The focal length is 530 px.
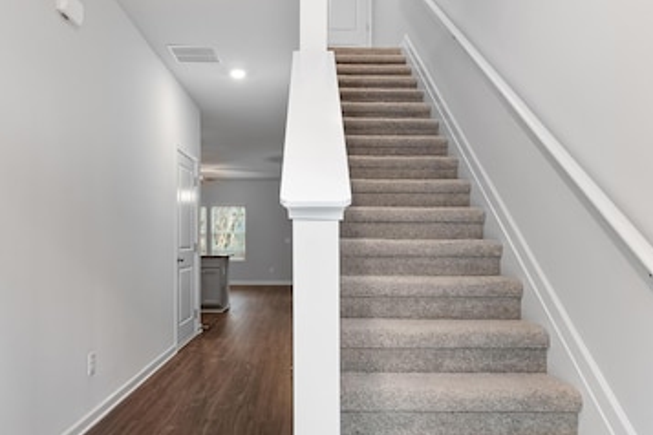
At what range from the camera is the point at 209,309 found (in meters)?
7.99

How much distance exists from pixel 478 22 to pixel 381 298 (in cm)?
171

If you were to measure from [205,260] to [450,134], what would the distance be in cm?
545

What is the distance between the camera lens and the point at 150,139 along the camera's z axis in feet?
13.9

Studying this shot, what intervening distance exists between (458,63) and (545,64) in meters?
1.19

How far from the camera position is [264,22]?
12.9 ft

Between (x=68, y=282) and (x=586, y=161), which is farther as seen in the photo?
(x=68, y=282)

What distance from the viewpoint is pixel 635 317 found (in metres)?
1.56

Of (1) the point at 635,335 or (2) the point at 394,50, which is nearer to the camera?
(1) the point at 635,335

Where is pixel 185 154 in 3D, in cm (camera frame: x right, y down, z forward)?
(-146, -64, 542)

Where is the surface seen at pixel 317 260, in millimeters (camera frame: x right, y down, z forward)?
(-24, 110, 1327)

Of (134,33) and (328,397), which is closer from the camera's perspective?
(328,397)

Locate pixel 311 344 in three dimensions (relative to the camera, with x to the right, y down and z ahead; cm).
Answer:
(-4, 32, 132)

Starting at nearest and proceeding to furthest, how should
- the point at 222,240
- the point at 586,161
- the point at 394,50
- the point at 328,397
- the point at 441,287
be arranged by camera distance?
the point at 328,397 < the point at 586,161 < the point at 441,287 < the point at 394,50 < the point at 222,240

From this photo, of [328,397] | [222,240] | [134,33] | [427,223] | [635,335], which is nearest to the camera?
[328,397]

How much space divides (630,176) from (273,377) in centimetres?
309

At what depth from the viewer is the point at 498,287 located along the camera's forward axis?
2346 mm

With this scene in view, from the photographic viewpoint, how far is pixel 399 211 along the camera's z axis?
2.81 metres

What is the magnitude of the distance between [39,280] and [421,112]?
2741mm

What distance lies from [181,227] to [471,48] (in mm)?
3523

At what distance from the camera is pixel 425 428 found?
5.96 ft

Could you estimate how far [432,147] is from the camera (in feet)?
11.5

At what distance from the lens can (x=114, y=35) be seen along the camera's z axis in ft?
11.3
